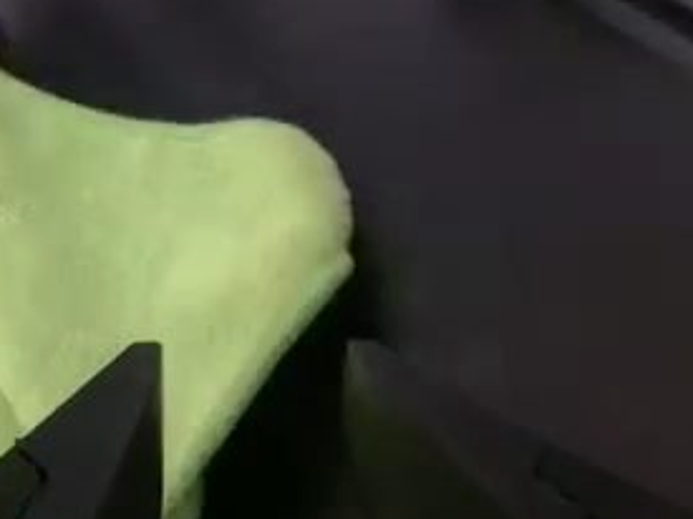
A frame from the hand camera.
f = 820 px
How long would a straight line from the surface at (371, 371) to the surface at (8, 210) be in millimeters? -> ~123 millimeters
Would the surface at (371, 371) be farther from the viewpoint than the surface at (217, 462)? Write 1 for yes and 0 for no. -> 0
For the surface at (114, 484) and the surface at (578, 298), whose distance to the camera is larger? -> the surface at (578, 298)
closer to camera: the surface at (507, 361) or the surface at (8, 210)? -> the surface at (507, 361)
Give the depth of the surface at (419, 197) relative to the camera. Measure in millimeters. -> ~181 millimeters
Measure the straight-line distance from the surface at (507, 361) to the surface at (578, 298). Measure in millimeters. -> ~18 millimeters
